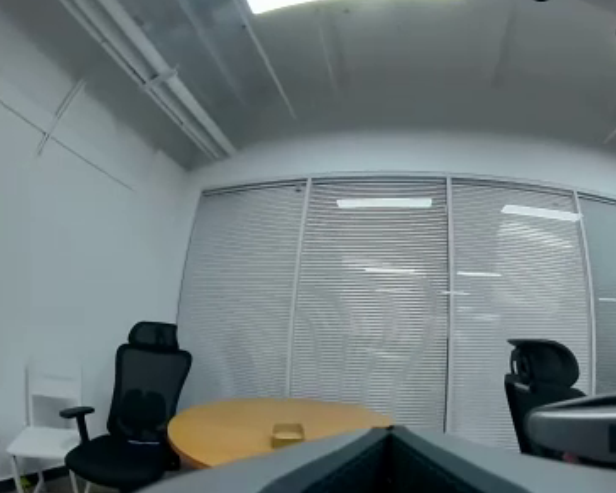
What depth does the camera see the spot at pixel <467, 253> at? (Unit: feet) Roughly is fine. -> Roughly 4 feet.
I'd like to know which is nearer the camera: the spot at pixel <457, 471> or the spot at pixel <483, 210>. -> The nearer one is the spot at pixel <457, 471>.
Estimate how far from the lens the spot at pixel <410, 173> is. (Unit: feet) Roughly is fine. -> It's 5 feet away.
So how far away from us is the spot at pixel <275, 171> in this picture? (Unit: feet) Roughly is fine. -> I'd say 7 feet.
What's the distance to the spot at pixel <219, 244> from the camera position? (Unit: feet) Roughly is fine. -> 7 feet, roughly.
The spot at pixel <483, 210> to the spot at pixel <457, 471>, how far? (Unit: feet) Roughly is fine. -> It comes to 6 feet.
